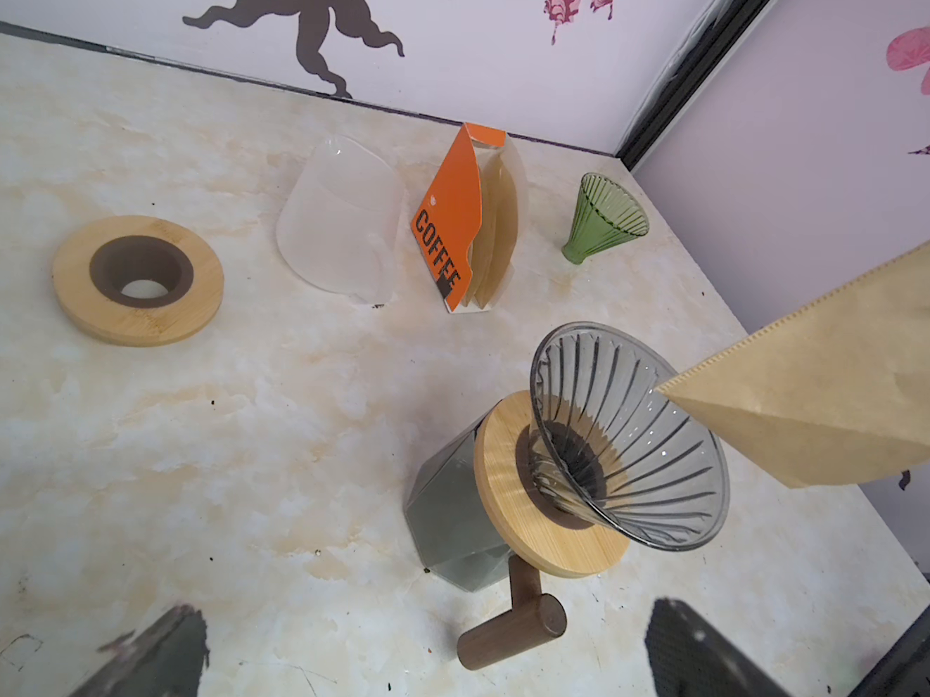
**Question:** After a top-bottom mirror of this image, would the brown paper coffee filter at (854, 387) sit in the left or right half?
**Answer:** Right

**Question:** Relative to the round wooden collar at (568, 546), does the gripper go away from or toward it when sliding slightly right in the camera's view?
**Answer:** Toward

**Question:** Suppose the image is mirrored across its vertical midline. Is the brown paper coffee filter then right or left of centre?
**Answer:** Left

**Question:** If the round wooden collar were removed, would the number of items to the left of the gripper, from the camera's view, go down?
**Answer:** No

